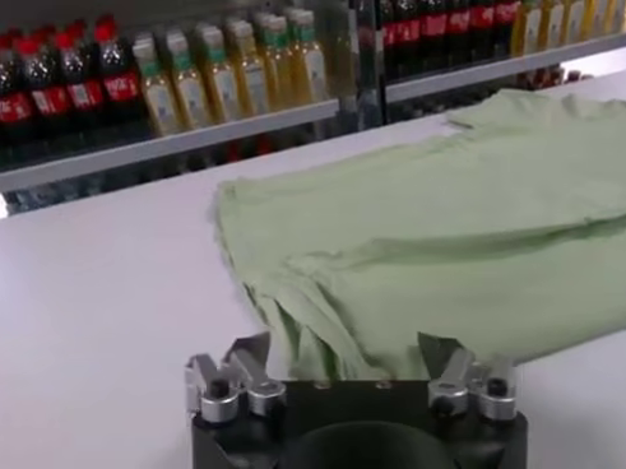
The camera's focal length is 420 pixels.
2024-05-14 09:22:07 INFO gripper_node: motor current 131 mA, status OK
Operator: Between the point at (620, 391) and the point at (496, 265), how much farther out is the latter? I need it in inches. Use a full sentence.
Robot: How much farther the point at (496, 265) is than the point at (620, 391) from the camera: 3.9 inches.
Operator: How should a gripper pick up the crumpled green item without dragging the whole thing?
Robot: Pinch a raised fold or an edge gently and lift it slowly straight up.
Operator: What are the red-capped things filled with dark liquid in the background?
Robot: Bottles of cola
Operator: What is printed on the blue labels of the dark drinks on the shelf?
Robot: The labels on the dark drinks are red, not blue.
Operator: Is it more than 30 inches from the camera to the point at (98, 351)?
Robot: no
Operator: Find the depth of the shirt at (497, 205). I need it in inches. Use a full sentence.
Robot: The camera is separated from the shirt at (497, 205) by 15.1 inches.
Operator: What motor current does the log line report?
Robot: The log line reports a motor current of 131 mA.
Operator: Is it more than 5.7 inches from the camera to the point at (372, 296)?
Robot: yes
